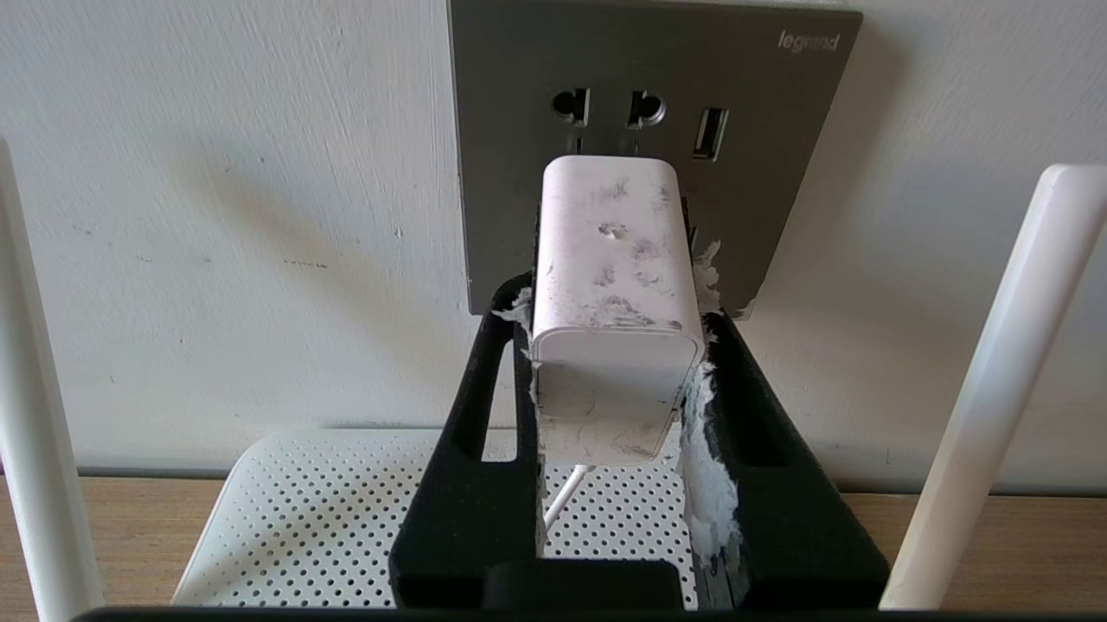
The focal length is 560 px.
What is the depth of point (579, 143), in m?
0.14
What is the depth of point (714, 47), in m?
0.12
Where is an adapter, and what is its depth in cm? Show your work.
Pixel: (615, 276)
Edge pixels: (531, 316), (696, 299)
Apparent size = sqrt((696 - 531)^2 + (316 - 299)^2) = 166 px
Real size: about 2.9 cm
Depth = focal length * real size / apparent size = 560 * 2.9 / 166 = 9.8 cm
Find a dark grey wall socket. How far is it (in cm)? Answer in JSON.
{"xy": [519, 130], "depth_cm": 13.4}
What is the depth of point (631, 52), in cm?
12.2
